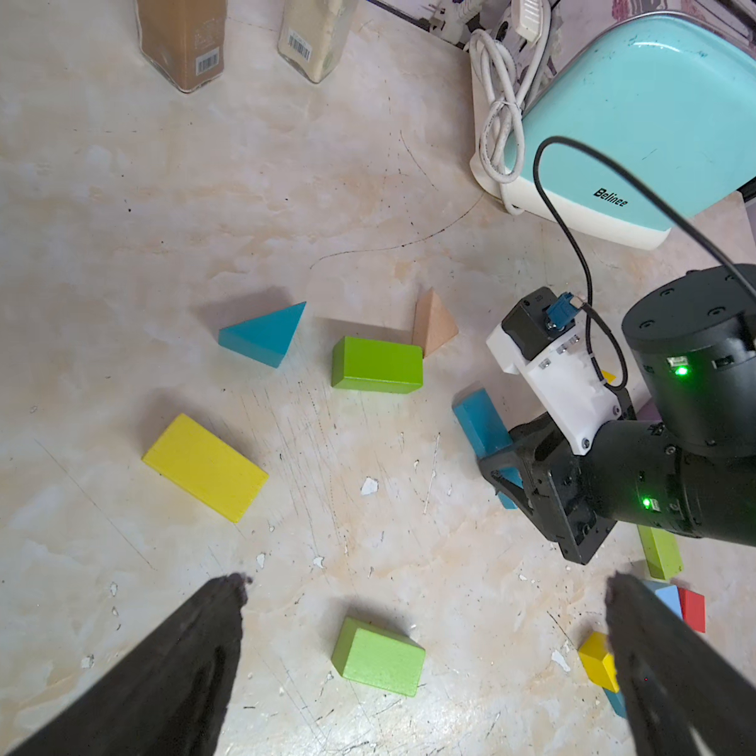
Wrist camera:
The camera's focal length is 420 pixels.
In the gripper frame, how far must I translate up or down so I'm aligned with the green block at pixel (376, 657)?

Down: 6.7 in

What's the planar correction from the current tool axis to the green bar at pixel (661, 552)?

Right: 9.1 in; down: 9.4 in

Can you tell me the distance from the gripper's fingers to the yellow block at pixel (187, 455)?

7.1 in

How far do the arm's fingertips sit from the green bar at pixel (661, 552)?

15.5 in

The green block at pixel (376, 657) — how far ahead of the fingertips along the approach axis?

3.4 in

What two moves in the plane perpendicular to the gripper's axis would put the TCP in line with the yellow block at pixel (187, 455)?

Left: 4.9 in; down: 2.2 in

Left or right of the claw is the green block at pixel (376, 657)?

Left

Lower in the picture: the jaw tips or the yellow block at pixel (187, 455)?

The jaw tips

